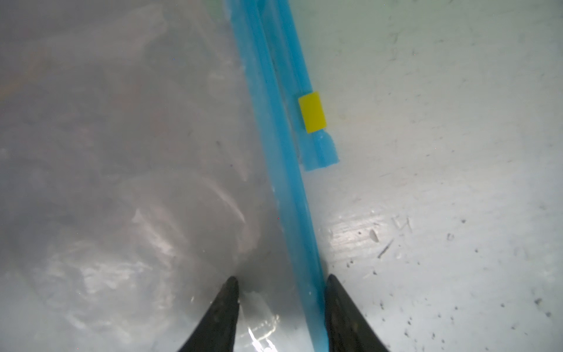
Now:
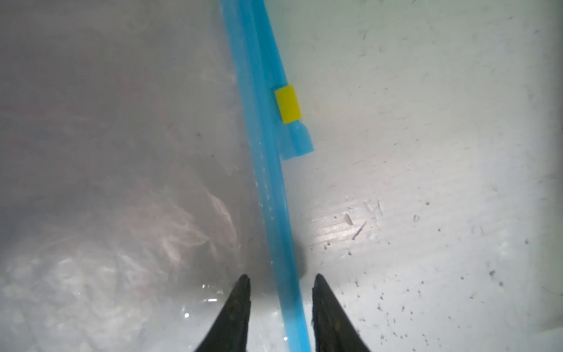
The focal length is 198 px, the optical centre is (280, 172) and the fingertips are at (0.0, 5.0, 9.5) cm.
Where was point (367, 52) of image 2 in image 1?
[398, 56]
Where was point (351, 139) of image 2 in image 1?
[380, 149]
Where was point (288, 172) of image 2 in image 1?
[311, 183]
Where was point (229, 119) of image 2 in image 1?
[245, 128]
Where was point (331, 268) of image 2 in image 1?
[354, 287]
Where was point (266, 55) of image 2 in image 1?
[287, 59]
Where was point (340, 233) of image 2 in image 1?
[365, 251]
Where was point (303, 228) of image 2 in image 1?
[324, 243]
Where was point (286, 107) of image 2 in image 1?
[309, 115]
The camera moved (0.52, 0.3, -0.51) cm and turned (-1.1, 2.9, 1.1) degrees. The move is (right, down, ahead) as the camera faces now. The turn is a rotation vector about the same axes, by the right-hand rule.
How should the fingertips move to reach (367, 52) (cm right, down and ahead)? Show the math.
Match in image 1: (398, 56)
Lens distortion: small
Corrected for the turn = (398, 56) rotated by (1.1, -2.9, -1.1) degrees = (384, 52)
Parallax in x = 384 − 367 = 17 px
Pixels from centre = 384 − 280 = 104 px
Depth = (focal length × move right − pixels from centre × move ahead) ÷ parallax = (198 × 0.52 − 104 × (-0.51)) ÷ 17 = (102.96 − (-53.04)) ÷ 17 = 156 ÷ 17 = 9.2 cm
Right of the camera ≈ 4.0 cm
Down from the camera ≈ -5.2 cm
Offset = (right, down, depth) − fingertips = (4.0, -5.2, 9.2) − (0.0, 5.0, 9.5) = (4.0, -10.2, -0.3) cm
Between the fingers? no
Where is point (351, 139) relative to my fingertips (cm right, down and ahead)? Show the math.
Match in image 1: (380, 149)
Lens distortion: small
Corrected for the turn = (380, 149) rotated by (1.1, -2.9, -1.1) degrees = (367, 144)
Parallax in x = 367 − 351 = 16 px
Pixels from centre = 367 − 280 = 87 px
Depth = (focal length × move right − pixels from centre × move ahead) ÷ parallax = (198 × 0.52 − 87 × (-0.51)) ÷ 16 = (102.96 − (-44.37)) ÷ 16 = 147.33 ÷ 16 = 9.2 cm
Right of the camera = (x − centre x) × depth ÷ focal length = (351 − 280) × 9.2 ÷ 198 = 3.3 cm
Down from the camera = (y − centre y) × depth ÷ focal length = (139 − 172) × 9.2 ÷ 198 = -1.5 cm
Offset = (right, down, depth) − fingertips = (3.3, -1.5, 9.2) − (0.0, 5.0, 9.5) = (3.3, -6.5, -0.3) cm
Between the fingers? no
